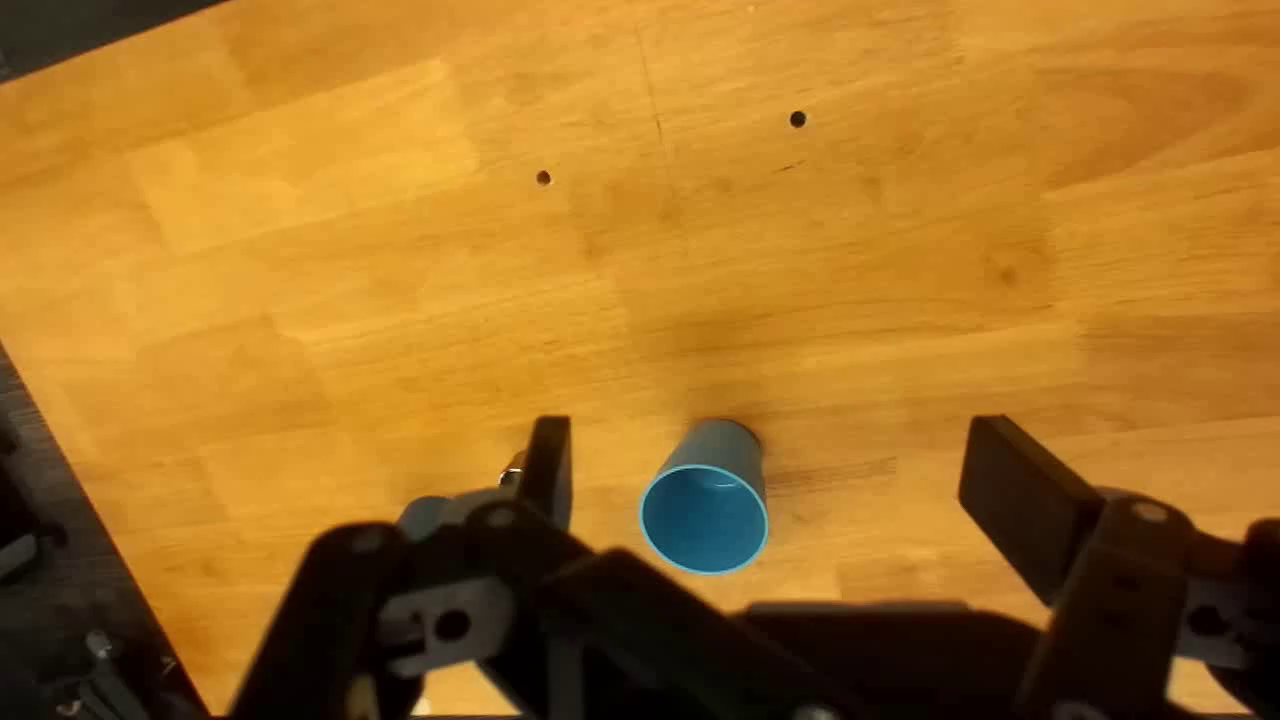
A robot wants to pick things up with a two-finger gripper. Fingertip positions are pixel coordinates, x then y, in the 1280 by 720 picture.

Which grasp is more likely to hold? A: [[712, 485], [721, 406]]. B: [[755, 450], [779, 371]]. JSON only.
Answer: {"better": "A", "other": "finger_hits_object"}

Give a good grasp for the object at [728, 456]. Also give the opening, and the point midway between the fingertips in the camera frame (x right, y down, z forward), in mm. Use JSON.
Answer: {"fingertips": [[706, 485], [730, 410]], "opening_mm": 56, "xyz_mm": [47, 53, 452]}

